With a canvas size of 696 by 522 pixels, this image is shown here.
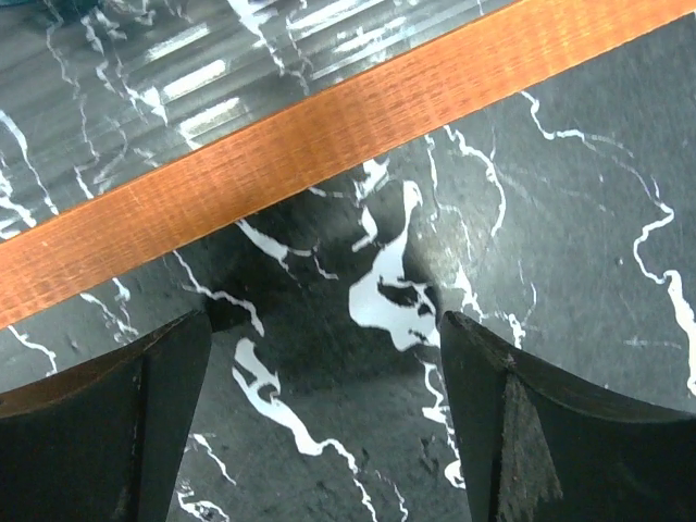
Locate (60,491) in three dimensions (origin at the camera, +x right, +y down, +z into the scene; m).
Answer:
(-0.044, 0.035, 0.070)

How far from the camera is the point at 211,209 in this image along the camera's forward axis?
143mm

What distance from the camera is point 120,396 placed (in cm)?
8.9

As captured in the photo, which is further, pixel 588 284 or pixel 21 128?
pixel 588 284

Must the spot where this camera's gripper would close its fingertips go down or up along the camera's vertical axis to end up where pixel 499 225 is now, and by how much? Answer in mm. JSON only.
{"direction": "up", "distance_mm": 31}

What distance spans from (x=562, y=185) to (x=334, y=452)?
0.12 meters

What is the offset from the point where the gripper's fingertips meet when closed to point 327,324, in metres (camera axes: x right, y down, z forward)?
(0.002, 0.002, 0.008)

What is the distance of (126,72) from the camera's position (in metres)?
0.13

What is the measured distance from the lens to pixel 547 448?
7.2 cm

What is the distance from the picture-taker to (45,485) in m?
0.07

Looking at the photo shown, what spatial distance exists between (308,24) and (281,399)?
0.12 meters

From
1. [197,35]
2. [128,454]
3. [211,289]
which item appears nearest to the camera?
[128,454]

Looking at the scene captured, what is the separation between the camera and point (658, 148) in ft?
0.49

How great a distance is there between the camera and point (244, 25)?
129 mm

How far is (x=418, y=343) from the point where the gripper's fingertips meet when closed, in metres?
0.04

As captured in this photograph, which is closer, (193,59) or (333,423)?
(193,59)

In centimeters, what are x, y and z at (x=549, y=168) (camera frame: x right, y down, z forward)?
(6.4, -2.9, 14.9)

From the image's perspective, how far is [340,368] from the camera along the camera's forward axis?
162 mm

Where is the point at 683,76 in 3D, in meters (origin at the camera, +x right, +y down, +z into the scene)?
(0.103, -0.057, 0.145)

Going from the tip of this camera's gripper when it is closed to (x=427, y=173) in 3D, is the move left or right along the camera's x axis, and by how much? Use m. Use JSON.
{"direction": "right", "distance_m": 0.033}

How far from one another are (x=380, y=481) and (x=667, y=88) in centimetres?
16.5

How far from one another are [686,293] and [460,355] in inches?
3.99

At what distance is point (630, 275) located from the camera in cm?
16.2

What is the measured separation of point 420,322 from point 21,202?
0.13 m

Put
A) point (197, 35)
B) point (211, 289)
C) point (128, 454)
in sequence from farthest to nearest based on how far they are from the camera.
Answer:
1. point (211, 289)
2. point (197, 35)
3. point (128, 454)

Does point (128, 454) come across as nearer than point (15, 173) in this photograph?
Yes

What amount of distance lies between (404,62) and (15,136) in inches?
4.41
